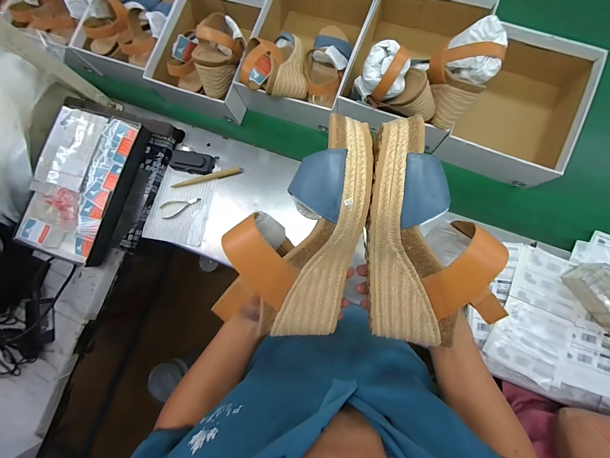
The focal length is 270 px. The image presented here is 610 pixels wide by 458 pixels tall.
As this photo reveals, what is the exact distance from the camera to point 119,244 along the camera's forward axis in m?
0.648

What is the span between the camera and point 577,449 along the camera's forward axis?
1.446ft

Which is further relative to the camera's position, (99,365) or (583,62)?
(99,365)

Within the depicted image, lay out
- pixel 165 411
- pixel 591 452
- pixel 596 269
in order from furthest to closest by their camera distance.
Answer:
pixel 596 269
pixel 591 452
pixel 165 411

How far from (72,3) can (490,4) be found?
0.953 metres

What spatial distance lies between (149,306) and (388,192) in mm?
1495

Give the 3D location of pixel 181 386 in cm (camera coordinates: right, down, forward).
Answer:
(-16.3, 20.9, 35.5)

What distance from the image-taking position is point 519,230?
23.24 inches

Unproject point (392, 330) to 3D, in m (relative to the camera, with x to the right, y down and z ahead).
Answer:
(0.093, 0.108, 0.288)

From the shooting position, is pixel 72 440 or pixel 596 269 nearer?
pixel 596 269

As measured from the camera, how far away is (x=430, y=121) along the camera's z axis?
51.7 cm

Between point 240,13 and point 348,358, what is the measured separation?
31.52 inches

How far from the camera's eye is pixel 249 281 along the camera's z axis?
0.258 metres

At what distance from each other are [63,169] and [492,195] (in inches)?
39.92

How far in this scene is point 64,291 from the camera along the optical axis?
67.5cm

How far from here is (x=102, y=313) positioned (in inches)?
29.15

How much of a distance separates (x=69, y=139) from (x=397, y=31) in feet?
2.778

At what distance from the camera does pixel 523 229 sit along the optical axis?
0.589 meters

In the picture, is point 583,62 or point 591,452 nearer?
point 591,452

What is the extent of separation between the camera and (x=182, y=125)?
702 millimetres

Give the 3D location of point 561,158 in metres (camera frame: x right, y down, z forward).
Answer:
(0.488, -0.134, 0.510)

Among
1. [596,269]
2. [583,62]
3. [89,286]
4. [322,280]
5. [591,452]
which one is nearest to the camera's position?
[322,280]

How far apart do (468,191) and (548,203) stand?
16.5 centimetres
